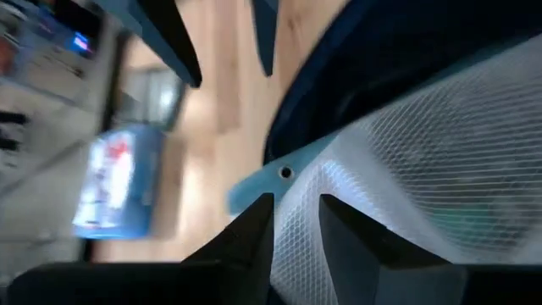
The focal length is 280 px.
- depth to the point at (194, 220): 324 mm
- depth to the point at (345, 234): 75 mm
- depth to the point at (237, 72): 348 mm
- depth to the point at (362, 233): 69 mm
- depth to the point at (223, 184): 311 mm
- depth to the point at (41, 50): 3173 mm
